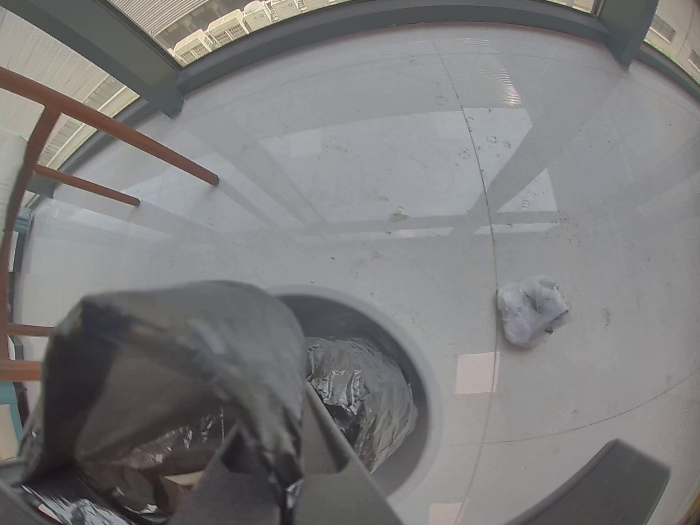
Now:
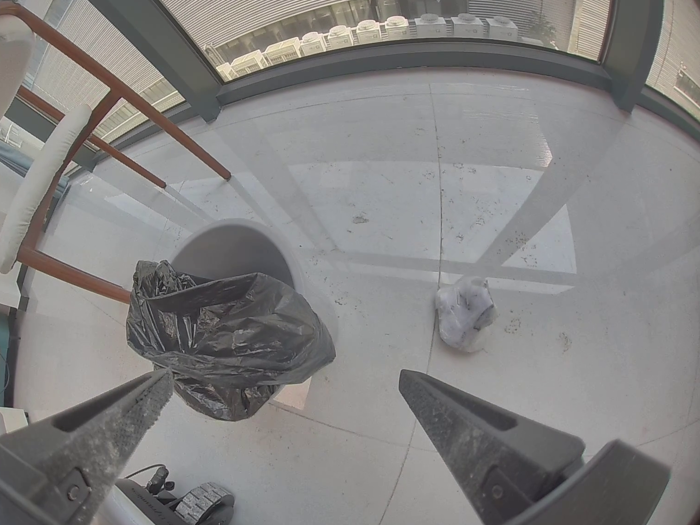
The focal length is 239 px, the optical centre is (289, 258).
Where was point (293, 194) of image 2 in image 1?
[306, 193]
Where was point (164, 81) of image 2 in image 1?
[112, 80]
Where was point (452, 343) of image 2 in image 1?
[520, 344]
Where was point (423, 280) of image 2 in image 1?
[479, 279]
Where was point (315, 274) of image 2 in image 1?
[358, 290]
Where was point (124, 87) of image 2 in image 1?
[65, 101]
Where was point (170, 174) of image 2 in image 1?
[141, 186]
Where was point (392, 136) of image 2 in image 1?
[409, 108]
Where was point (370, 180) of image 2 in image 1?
[398, 165]
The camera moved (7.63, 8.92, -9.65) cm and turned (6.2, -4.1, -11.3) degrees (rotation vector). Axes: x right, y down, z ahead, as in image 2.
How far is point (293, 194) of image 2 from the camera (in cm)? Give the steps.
In image 1: (306, 193)
Lens distortion: small
With the camera's turn undone = (306, 193) rotated by (-6.2, 4.1, 11.3) degrees = (332, 226)
Disparity in x = 332 - 293 = 39 px
Pixels from centre = 332 - 289 = 43 px
Depth = (focal length * move right - pixels from centre * move ahead) / disparity = (239 * 7.63 - 43 * (-9.65)) / 39 = (1823.57 - (-414.95)) / 39 = 2238.52 / 39 = 57.4 cm
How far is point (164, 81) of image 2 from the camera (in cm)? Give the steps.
In image 1: (112, 80)
Lens distortion: too large to triangulate
Depth by eye ≈ 83.1 cm
